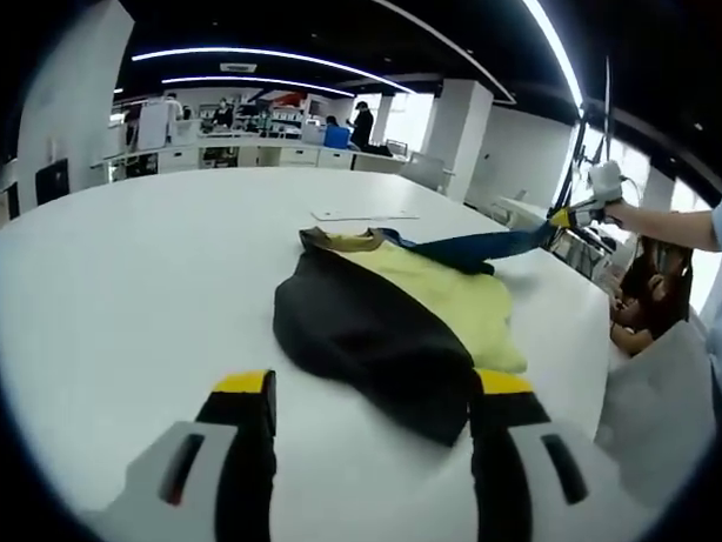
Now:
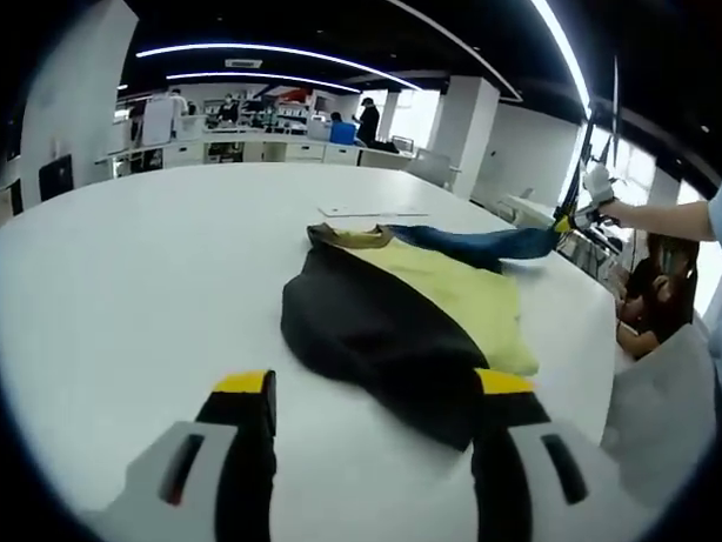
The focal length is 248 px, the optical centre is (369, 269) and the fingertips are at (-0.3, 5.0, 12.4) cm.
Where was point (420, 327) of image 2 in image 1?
[408, 327]
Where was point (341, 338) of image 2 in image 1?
[332, 337]
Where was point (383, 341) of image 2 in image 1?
[371, 340]
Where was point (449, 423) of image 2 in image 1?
[439, 421]
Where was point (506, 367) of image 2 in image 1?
[494, 366]
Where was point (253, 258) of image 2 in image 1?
[247, 260]
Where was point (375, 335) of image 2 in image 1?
[363, 334]
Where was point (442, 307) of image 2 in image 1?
[430, 307]
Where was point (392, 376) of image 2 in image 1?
[381, 375]
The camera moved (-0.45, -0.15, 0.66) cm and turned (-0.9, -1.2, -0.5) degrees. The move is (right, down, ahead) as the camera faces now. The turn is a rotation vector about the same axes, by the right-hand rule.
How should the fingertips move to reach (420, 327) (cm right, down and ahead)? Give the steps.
Same point in image 1: (408, 327)
Lens distortion: small
Corrected for the turn = (408, 327) rotated by (0.9, 1.2, 0.5) degrees = (413, 323)
Parallax in x = 413 − 420 = -7 px, too small to triangulate
Estimated depth ≈ 18.5 cm
Right of the camera ≈ 3.9 cm
Down from the camera ≈ 4.5 cm
From the fingertips = (right, down, depth) − fingertips = (3.9, 4.5, 18.5) − (-0.3, 5.0, 12.4) = (4.2, -0.5, 6.1) cm
Between the fingers? no
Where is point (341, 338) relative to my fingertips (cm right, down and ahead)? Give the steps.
Same point in image 1: (332, 337)
Lens distortion: small
Corrected for the turn = (332, 337) rotated by (0.9, 1.2, 0.5) degrees = (337, 332)
Parallax in y = 332 − 338 = -6 px, too small to triangulate
Estimated depth ≈ 18.6 cm
Right of the camera ≈ -2.2 cm
Down from the camera ≈ 5.3 cm
From the fingertips = (right, down, depth) − fingertips = (-2.2, 5.3, 18.6) − (-0.3, 5.0, 12.4) = (-1.9, 0.3, 6.2) cm
Between the fingers? no
